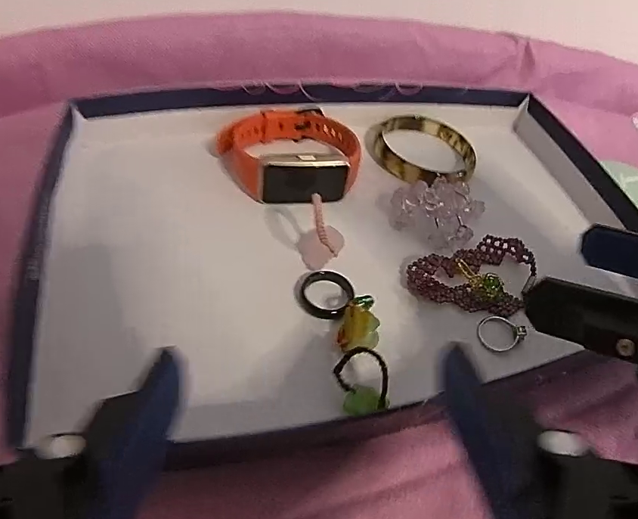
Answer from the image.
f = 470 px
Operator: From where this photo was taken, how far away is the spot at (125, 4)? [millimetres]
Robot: Approximately 260 mm.
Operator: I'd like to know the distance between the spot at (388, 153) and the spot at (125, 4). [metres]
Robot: Approximately 0.20 m.
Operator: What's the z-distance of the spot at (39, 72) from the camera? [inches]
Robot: Approximately 10 in.
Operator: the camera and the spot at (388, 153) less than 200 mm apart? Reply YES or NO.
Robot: NO.
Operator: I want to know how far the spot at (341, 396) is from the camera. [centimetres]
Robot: Approximately 16 cm.
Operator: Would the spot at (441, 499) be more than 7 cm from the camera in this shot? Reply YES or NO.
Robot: YES.
